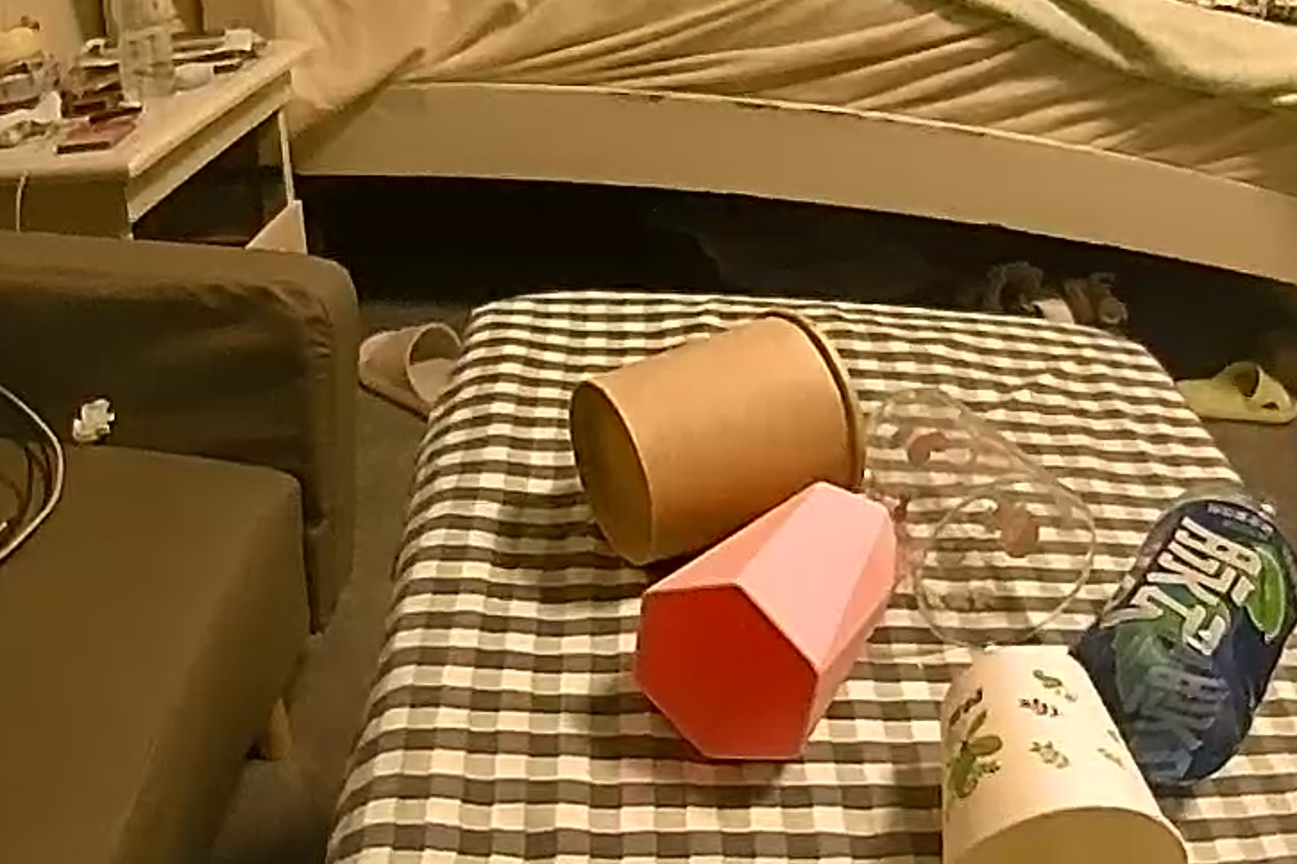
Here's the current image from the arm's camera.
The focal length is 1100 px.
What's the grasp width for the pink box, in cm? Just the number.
5.9

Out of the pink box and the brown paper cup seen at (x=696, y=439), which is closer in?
pink box

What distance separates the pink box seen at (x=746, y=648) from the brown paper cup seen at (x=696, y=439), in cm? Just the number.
9.3

